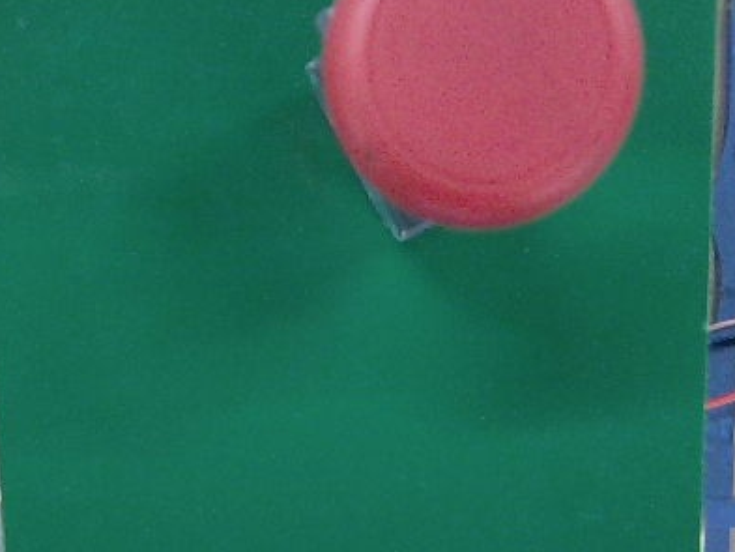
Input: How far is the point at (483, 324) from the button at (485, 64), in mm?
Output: Best guess: 72 mm.
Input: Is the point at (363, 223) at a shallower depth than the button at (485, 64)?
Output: no
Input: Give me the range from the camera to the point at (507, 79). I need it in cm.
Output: The depth is 12.5 cm.
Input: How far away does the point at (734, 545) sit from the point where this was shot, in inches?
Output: Maybe 10.5 in.
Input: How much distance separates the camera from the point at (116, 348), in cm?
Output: The camera is 17.4 cm from the point at (116, 348).
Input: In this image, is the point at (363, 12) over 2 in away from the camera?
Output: yes
